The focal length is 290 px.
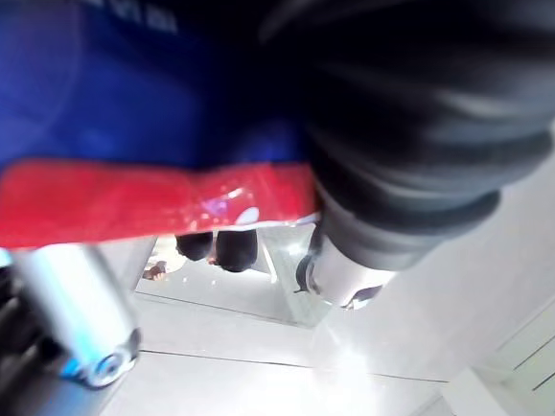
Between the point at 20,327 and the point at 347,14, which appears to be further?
the point at 20,327

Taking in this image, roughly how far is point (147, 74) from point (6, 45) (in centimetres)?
2.0

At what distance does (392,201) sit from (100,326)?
8.0 centimetres

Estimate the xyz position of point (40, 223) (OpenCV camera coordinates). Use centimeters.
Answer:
(-3.9, 0.3, 4.7)

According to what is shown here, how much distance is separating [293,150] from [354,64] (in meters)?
0.02

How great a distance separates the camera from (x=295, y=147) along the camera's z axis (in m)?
0.07

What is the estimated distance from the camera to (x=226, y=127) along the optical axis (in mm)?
61

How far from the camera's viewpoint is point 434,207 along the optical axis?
0.06 m

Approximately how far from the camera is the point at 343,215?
0.07 metres

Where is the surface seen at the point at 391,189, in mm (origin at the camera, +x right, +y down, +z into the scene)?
(24, -4, 61)

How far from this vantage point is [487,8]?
4.4 centimetres

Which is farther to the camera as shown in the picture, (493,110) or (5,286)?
(5,286)

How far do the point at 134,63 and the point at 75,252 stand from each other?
0.167 ft

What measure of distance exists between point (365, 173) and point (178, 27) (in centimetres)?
4.6

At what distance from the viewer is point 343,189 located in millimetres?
66

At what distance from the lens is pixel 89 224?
51 millimetres

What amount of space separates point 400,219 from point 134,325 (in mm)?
78

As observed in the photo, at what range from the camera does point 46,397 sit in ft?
0.23

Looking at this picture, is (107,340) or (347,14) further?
(107,340)

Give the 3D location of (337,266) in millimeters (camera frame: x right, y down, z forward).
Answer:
(18, 18, 88)

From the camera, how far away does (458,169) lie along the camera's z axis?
2.19 inches
